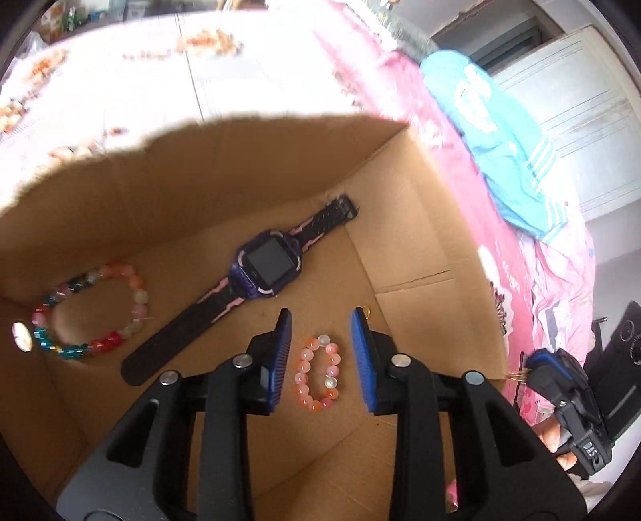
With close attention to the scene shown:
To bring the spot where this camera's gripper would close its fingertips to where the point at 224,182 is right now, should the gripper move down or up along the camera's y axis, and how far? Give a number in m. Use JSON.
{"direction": "up", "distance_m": 0.073}

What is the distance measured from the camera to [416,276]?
188 mm

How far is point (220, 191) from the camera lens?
12.5 cm

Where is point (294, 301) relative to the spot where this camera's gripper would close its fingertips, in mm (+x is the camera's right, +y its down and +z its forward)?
(-21, 2, 57)

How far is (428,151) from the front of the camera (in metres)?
0.144

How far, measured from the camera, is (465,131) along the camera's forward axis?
452 mm

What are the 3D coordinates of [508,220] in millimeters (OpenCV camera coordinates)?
(505, -94, 525)

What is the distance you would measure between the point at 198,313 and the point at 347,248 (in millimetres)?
142

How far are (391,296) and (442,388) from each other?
0.153 metres

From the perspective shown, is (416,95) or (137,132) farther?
(416,95)

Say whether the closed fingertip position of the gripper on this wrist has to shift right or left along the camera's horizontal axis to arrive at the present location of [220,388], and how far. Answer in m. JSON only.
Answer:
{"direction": "left", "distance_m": 0.030}

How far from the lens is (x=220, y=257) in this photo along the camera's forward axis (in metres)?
0.165

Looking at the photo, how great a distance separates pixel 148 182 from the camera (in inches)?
3.24

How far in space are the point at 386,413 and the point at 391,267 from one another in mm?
153

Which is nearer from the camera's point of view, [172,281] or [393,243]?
[172,281]

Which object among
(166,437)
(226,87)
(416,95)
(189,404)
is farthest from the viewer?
(416,95)

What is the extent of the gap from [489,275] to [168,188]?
0.415 metres

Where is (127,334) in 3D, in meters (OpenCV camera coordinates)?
(-0.126, 0.051, 0.116)

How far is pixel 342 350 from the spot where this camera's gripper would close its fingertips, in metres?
0.084

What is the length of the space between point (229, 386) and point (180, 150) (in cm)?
8.5

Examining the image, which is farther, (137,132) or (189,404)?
(137,132)

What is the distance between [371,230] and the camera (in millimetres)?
209

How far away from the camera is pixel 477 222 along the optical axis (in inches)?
13.75

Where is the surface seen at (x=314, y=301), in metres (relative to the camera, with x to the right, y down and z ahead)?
(-0.007, 0.038, 0.196)

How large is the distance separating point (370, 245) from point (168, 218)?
16.2 centimetres

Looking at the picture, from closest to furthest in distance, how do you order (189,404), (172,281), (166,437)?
(166,437) → (189,404) → (172,281)

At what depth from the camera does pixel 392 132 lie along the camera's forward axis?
149 mm
